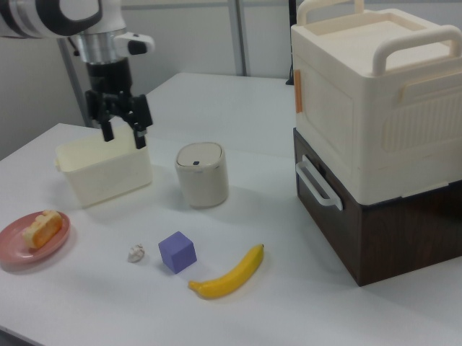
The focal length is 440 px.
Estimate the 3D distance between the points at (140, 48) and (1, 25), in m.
0.218
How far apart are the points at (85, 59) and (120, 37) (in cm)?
7.2
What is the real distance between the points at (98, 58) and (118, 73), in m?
0.042
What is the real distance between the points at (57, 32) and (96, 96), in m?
0.199
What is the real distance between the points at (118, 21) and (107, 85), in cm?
11.1
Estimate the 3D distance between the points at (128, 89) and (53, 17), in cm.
19.0
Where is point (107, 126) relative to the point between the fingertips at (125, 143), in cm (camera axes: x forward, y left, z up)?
1.1, 3.7, 3.6
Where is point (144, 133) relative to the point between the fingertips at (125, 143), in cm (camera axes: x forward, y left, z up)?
-4.0, -4.6, 1.6
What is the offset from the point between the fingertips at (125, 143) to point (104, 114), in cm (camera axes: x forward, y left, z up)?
-2.1, 3.5, 5.4
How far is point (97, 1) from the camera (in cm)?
68.9
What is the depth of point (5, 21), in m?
0.681
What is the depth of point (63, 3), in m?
0.641
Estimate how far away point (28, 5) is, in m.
0.637
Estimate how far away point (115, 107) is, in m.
0.806
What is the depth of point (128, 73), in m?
0.796
